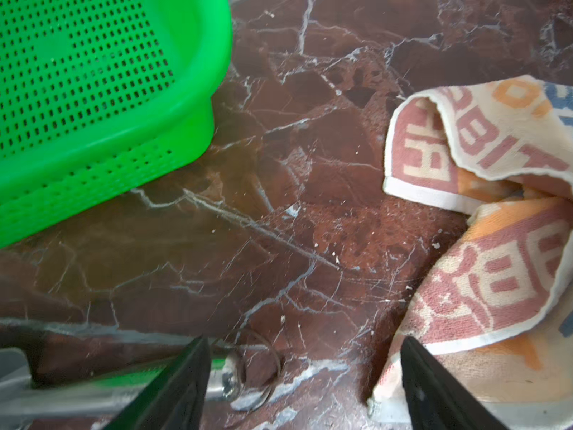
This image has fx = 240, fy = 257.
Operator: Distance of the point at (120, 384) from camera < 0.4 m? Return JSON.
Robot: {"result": true}
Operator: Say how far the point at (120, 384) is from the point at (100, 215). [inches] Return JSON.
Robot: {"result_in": 4.6}
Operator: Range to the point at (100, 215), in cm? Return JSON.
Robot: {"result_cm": 20.4}
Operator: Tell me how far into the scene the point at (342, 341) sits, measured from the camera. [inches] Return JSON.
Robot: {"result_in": 7.0}
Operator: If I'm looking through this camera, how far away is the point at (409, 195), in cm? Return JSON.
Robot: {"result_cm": 20.4}
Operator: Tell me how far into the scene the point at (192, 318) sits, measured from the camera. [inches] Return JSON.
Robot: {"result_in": 7.2}
